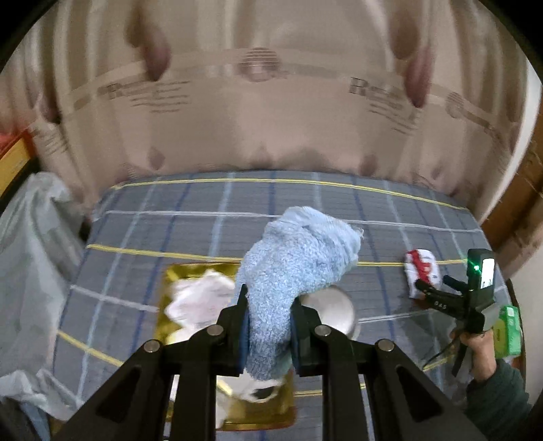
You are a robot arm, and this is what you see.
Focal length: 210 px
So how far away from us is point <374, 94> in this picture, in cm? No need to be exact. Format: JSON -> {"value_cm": 33}
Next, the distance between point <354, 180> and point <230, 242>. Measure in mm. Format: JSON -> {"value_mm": 351}
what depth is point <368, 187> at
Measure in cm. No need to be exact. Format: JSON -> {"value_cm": 49}
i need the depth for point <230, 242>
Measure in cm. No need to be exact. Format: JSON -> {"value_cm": 38}
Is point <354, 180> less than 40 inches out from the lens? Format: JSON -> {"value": true}
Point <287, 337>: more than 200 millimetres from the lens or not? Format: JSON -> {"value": false}
